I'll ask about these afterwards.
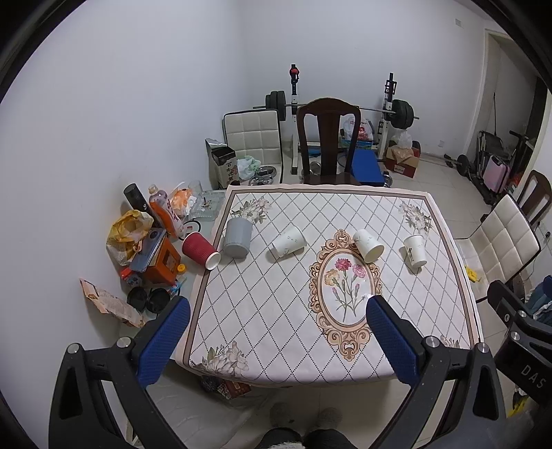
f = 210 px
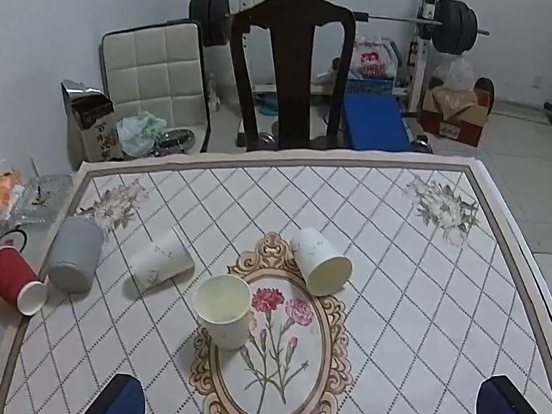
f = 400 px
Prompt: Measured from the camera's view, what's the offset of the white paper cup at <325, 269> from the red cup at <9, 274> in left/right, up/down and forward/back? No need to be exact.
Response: right by 510 millimeters, then up by 11 millimeters, then forward by 48 millimeters

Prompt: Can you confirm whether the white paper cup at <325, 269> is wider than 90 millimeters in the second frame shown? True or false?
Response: false

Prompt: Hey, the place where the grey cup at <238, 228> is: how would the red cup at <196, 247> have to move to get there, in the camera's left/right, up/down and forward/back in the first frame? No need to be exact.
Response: right by 127 millimeters, then up by 56 millimeters, then forward by 28 millimeters

